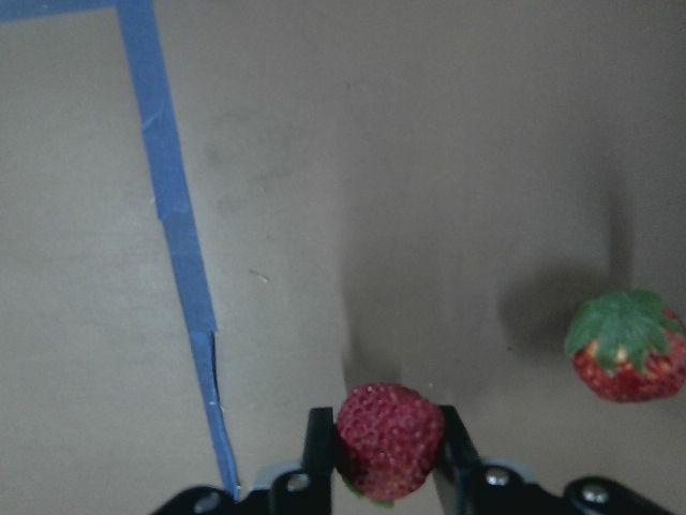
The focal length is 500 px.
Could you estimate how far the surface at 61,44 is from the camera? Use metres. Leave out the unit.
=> 0.135
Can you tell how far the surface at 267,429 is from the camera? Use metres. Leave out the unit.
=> 0.174
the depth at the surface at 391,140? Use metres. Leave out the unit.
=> 0.140
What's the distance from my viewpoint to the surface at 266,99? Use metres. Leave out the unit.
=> 0.138
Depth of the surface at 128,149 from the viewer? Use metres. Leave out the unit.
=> 0.144
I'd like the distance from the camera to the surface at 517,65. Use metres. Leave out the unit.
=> 0.132
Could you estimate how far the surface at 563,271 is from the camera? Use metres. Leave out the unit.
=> 0.151
